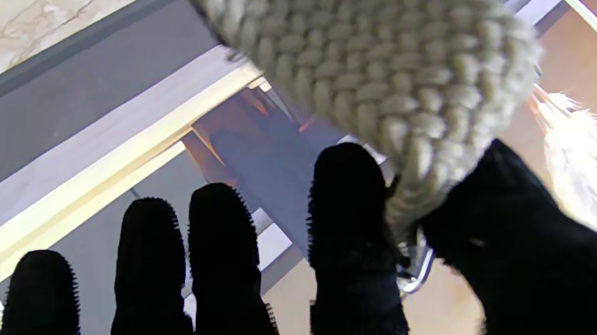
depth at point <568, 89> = 63.6 centimetres
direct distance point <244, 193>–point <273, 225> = 4.1 centimetres
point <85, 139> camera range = 38.6 centimetres
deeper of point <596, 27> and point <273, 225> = point <596, 27>
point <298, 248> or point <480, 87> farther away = point <298, 248>
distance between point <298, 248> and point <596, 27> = 56.8 centimetres
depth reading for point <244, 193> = 41.7 centimetres
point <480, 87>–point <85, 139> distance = 37.7 centimetres
